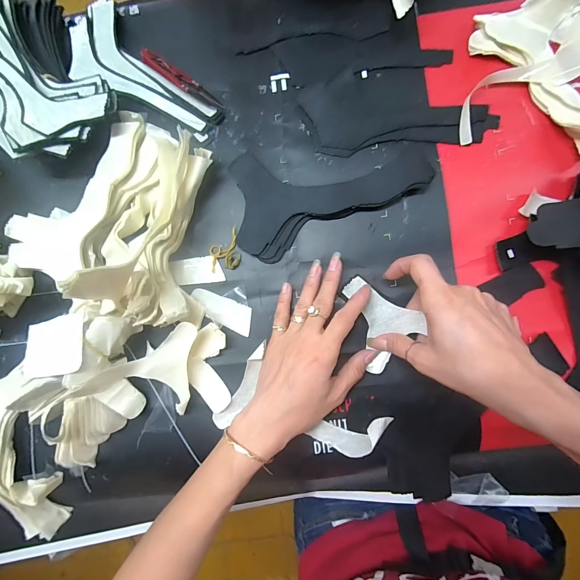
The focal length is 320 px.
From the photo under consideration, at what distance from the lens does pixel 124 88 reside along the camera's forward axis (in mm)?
330

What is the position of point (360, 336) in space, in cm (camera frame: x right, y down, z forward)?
(7.1, 4.6, 31.7)

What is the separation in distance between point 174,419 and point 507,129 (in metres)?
0.45

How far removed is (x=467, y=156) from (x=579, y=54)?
5.63 inches

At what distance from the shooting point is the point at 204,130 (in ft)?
1.09

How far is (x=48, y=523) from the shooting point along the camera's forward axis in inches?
12.64

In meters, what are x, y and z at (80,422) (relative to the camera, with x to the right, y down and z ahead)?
(-0.200, 0.126, 0.302)

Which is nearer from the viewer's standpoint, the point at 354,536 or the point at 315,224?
the point at 315,224

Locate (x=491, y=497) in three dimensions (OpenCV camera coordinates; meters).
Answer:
(0.231, 0.238, 0.363)

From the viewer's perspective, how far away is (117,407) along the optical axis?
0.30 m

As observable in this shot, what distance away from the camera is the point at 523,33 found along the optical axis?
313mm

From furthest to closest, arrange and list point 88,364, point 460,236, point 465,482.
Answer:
point 465,482, point 460,236, point 88,364

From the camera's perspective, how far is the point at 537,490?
13.78 inches

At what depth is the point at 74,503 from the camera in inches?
13.15

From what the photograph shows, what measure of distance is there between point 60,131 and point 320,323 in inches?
11.57

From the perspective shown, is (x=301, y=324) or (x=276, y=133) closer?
(x=301, y=324)

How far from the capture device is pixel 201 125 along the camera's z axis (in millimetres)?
330

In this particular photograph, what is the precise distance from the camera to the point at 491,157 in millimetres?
320

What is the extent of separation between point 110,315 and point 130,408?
9.4cm

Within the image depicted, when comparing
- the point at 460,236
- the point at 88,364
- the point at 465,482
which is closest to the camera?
the point at 88,364

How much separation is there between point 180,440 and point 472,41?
500 millimetres

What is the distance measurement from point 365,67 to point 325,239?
184mm

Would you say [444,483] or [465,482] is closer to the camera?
[444,483]
